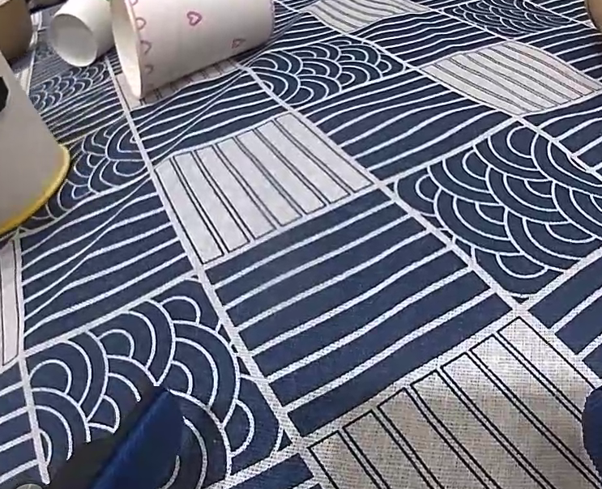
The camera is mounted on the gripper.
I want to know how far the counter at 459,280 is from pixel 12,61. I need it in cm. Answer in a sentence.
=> distance from the counter at 459,280 to pixel 12,61 is roughly 51.4 centimeters
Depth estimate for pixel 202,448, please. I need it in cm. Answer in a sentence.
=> The z-distance from the camera to pixel 202,448 is 12.5 centimeters.
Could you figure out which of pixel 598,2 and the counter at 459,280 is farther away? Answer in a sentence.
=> Between the counter at 459,280 and pixel 598,2, the one that lies farther from the camera is pixel 598,2.
